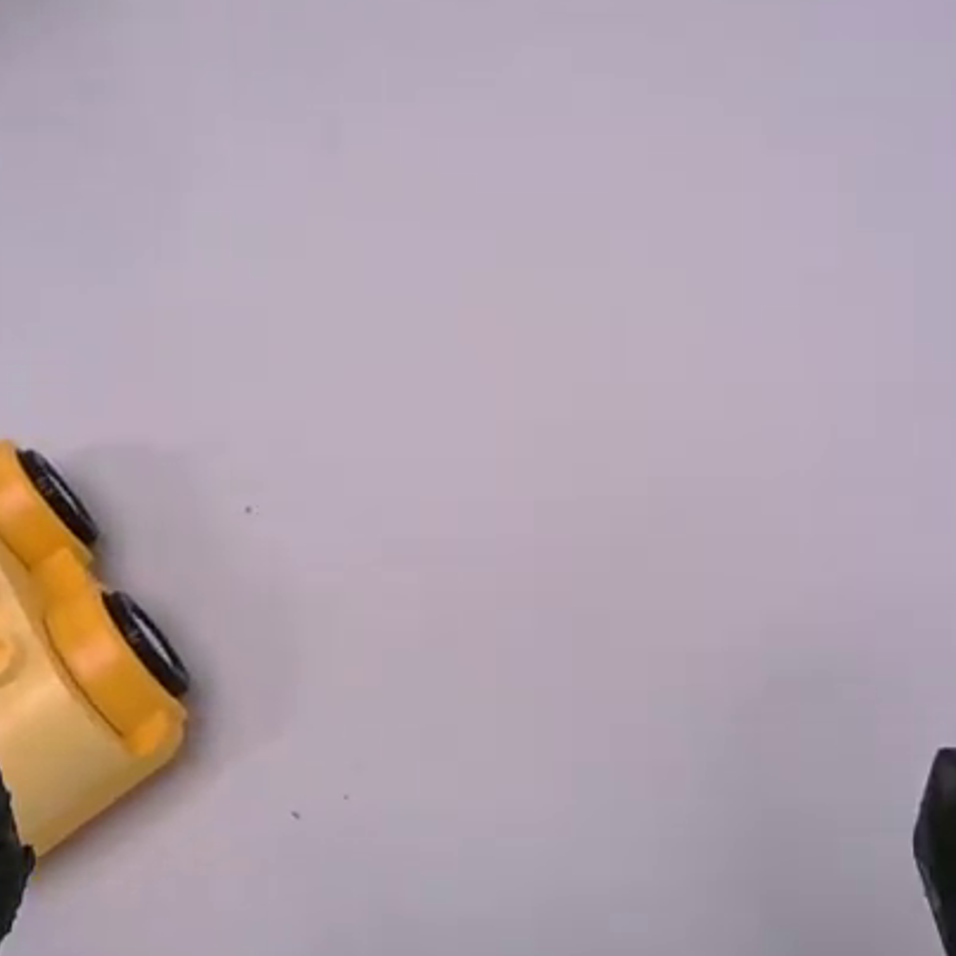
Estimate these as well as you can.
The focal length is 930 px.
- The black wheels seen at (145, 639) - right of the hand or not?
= no
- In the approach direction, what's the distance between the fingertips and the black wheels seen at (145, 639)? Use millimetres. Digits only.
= 87
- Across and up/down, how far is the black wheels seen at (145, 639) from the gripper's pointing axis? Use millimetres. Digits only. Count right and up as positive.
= -66, -43
